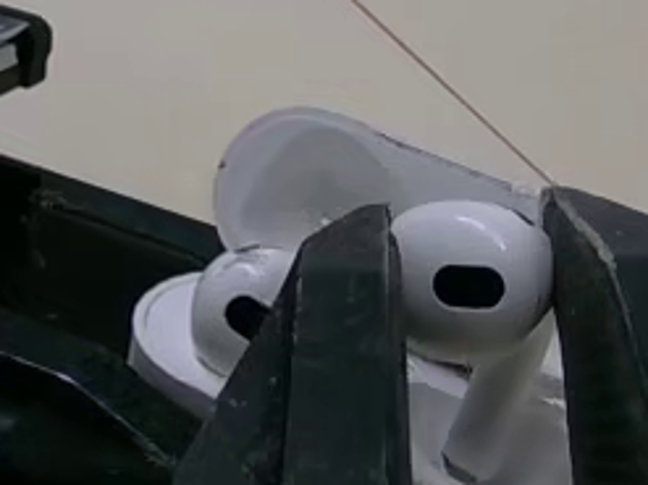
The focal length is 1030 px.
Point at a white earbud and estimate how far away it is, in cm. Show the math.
Pixel: (476, 263)
Edge pixels: (467, 204), (502, 466)
Apparent size = √((502 - 467)² + (466 - 204)²) = 264 px
Physical size ≈ 2.6 cm
Depth = focal length × physical size / apparent size = 1030 × 2.6 / 264 = 10.1 cm
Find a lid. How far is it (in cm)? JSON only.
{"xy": [300, 166], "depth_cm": 11.3}
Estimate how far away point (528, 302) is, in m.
0.092
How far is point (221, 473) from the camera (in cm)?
6.5
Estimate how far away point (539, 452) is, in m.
0.098
